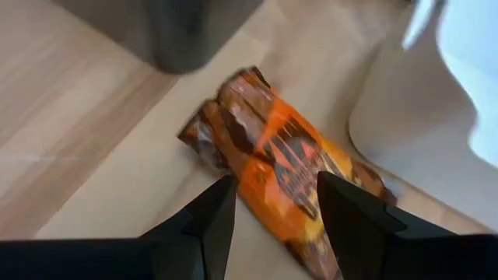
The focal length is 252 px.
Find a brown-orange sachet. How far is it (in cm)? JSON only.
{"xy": [284, 168], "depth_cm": 13.3}
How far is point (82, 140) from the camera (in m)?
0.139
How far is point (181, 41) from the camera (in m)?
0.143
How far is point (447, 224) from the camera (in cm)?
15.0
